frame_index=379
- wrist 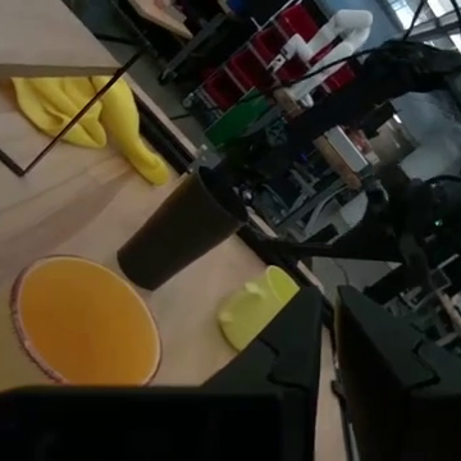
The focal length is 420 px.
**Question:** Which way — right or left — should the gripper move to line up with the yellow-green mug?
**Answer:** left

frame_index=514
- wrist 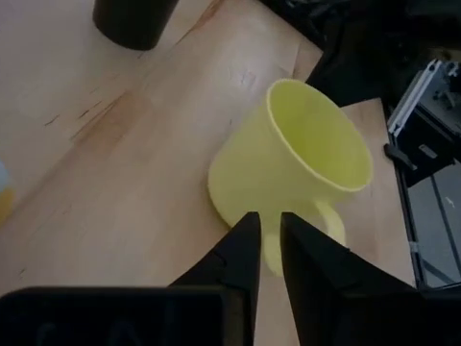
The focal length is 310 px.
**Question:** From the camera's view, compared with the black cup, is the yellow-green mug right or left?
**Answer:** right

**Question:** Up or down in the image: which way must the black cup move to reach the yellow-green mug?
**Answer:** down

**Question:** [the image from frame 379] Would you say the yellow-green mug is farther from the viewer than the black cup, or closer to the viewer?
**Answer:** closer

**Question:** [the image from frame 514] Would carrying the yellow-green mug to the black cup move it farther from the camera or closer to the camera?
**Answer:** farther

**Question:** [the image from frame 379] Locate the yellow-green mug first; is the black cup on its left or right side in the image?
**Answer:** right

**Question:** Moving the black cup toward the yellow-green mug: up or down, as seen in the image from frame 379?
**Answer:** down

